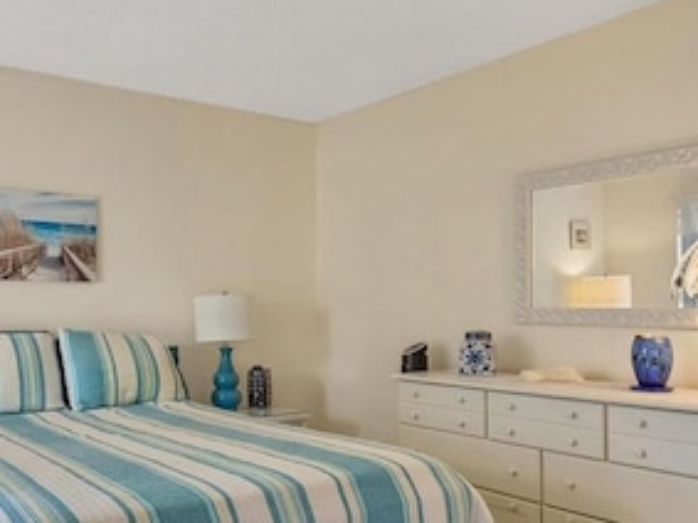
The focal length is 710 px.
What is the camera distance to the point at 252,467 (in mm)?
1978

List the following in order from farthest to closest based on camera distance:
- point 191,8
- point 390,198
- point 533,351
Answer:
point 390,198, point 533,351, point 191,8

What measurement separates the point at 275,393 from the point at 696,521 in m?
2.36

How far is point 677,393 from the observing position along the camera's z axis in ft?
9.30

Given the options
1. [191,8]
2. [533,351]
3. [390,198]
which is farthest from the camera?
[390,198]

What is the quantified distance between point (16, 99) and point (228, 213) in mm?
1379

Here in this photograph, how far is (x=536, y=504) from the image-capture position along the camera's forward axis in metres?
2.94

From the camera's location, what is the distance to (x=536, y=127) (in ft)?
11.7

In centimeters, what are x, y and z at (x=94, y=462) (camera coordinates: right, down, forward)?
(-76, 60, 199)

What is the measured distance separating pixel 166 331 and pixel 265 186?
113 centimetres

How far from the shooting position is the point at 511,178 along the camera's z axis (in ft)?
11.9

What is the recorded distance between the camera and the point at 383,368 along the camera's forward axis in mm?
4162

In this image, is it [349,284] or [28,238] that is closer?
[28,238]

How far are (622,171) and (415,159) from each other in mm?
1132

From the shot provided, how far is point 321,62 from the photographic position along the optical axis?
11.8ft

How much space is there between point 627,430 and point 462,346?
1.08 metres

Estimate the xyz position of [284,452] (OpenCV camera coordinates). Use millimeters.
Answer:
(-208, 597, 2181)

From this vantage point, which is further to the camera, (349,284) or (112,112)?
(349,284)

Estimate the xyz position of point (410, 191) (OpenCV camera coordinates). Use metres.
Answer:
(0.30, -0.38, 4.09)

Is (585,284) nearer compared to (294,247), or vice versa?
(585,284)

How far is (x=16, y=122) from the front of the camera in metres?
3.34

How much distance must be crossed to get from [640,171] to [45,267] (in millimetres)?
2705

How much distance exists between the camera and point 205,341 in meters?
3.83
